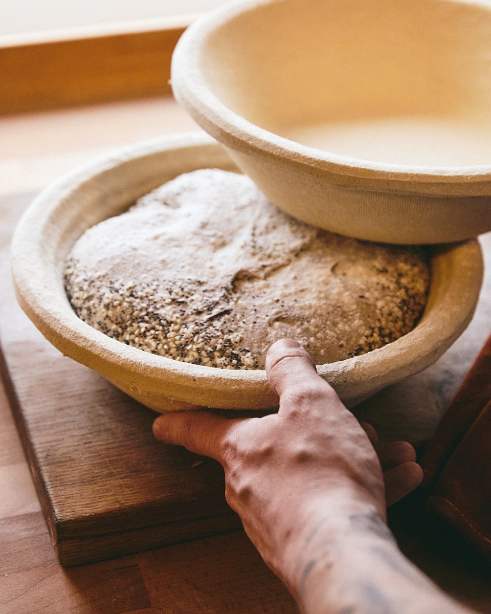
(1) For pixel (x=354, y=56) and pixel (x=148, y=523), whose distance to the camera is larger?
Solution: pixel (x=354, y=56)
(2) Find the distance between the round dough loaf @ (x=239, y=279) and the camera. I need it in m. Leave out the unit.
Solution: 0.503
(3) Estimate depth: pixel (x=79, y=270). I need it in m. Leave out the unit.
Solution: 0.517
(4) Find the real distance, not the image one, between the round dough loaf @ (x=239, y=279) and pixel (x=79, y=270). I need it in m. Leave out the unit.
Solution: 0.089
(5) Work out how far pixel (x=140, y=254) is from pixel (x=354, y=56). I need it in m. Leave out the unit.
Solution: 0.181
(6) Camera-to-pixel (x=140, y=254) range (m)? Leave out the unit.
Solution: 0.510
